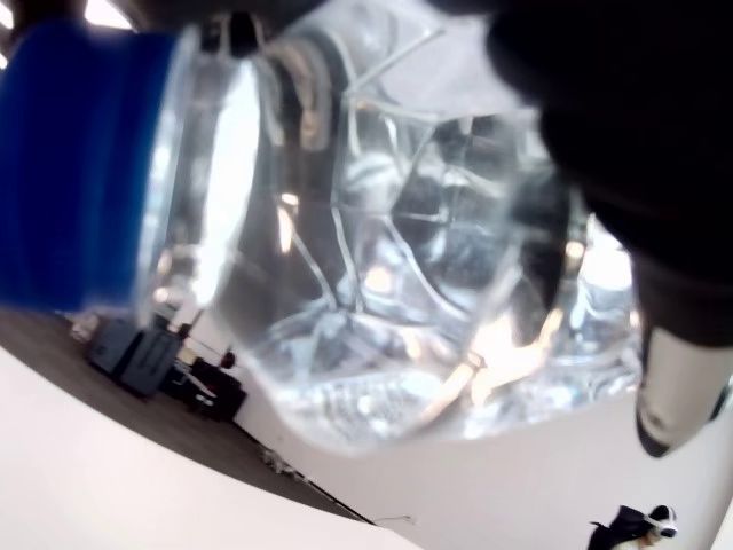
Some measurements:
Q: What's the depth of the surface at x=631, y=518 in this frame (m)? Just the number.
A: 1.962
